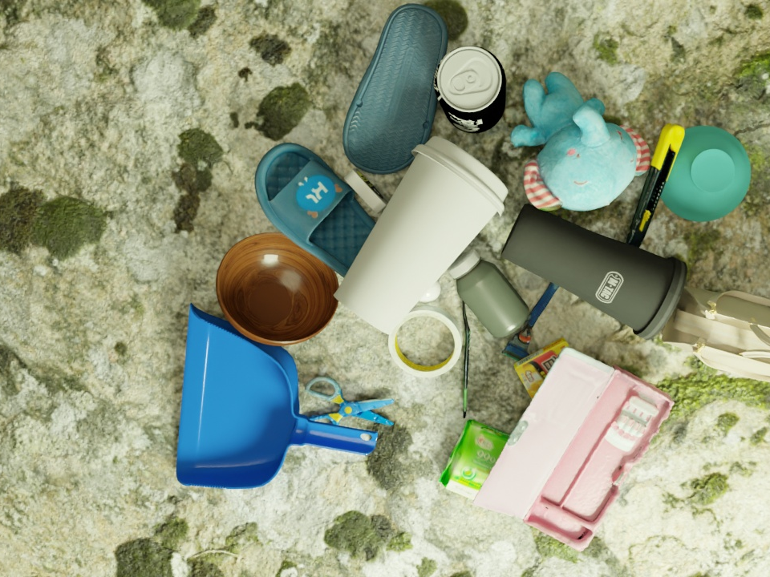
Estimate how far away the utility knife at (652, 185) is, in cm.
92.0
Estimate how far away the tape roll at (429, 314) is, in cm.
94.3
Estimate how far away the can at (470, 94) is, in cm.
86.5
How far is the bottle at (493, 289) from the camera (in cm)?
91.9
